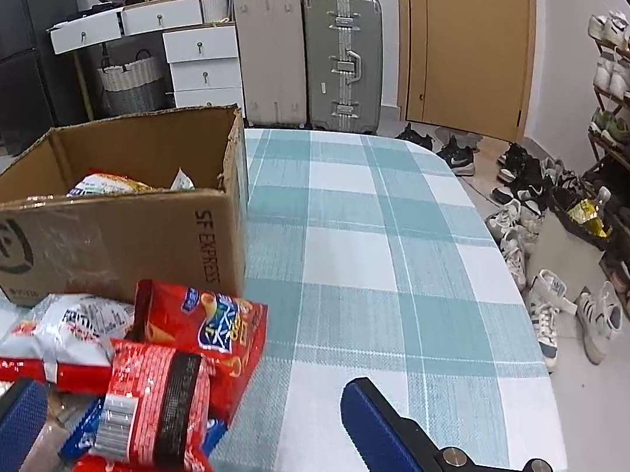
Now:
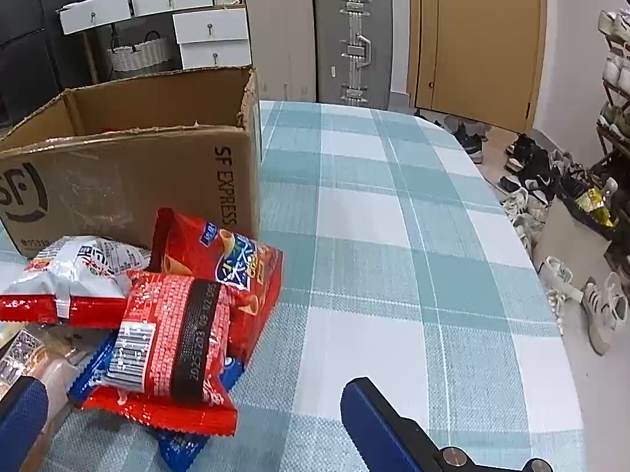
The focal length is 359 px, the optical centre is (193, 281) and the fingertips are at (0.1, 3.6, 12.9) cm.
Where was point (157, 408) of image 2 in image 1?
out of view
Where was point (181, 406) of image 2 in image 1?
out of view
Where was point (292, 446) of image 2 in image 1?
out of view
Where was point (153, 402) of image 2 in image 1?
[138, 470]
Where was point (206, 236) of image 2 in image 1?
[187, 303]
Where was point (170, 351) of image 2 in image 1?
[152, 426]
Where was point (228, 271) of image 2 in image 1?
[211, 335]
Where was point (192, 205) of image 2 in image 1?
[175, 263]
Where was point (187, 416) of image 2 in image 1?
out of view
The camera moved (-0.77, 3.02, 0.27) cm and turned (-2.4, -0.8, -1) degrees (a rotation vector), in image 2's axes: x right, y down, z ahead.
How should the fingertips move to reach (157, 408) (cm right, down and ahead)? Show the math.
Same point in image 1: out of view, so can't triangulate
Depth ≈ 16.3 cm
Right of the camera ≈ -1.7 cm
Down from the camera ≈ 6.1 cm
Offset = (right, down, depth) - fingertips = (-1.7, 6.1, 16.3) - (0.1, 3.6, 12.9) = (-1.8, 2.5, 3.4) cm
If I closed now, would that point be between the fingertips? no
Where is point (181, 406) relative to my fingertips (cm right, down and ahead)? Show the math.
Same point in image 1: out of view, so can't triangulate
Depth ≈ 16.2 cm
Right of the camera ≈ -0.6 cm
Down from the camera ≈ 5.9 cm
Offset = (right, down, depth) - fingertips = (-0.6, 5.9, 16.2) - (0.1, 3.6, 12.9) = (-0.7, 2.3, 3.3) cm
If I closed now, would that point be between the fingertips? no
